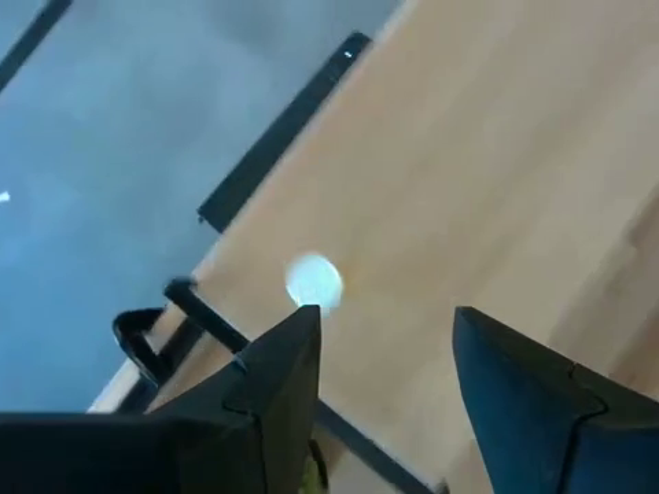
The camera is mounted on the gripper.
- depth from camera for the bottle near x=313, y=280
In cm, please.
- 22.4 centimetres
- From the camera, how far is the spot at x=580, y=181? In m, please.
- 0.265 metres
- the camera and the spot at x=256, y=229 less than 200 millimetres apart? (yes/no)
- no
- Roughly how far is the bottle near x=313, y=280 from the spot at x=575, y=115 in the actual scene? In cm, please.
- 19.5 centimetres
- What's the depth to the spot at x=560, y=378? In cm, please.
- 6.8 centimetres
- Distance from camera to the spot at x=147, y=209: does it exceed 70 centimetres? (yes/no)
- yes
